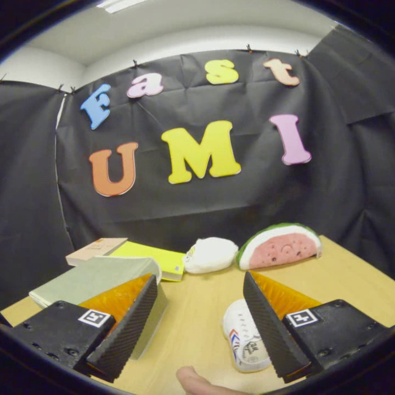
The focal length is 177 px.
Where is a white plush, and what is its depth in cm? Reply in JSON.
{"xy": [210, 256], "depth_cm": 50.3}
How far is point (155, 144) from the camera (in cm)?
77.9
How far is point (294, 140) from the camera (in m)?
0.716
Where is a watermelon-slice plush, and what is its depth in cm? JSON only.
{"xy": [279, 247], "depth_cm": 47.3}
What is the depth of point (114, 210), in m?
0.833
